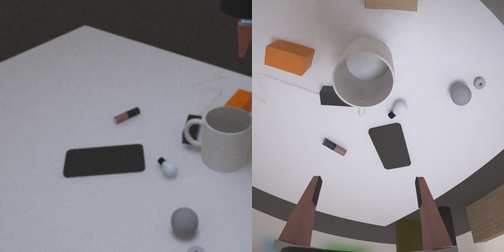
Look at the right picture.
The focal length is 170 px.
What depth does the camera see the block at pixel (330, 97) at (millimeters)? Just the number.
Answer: 316
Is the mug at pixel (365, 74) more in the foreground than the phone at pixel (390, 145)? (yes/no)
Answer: yes
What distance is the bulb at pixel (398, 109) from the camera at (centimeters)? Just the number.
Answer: 33.6
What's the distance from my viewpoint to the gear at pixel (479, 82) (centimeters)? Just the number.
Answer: 30.3
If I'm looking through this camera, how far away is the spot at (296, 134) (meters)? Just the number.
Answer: 0.423
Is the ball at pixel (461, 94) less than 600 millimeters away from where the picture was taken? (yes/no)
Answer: yes
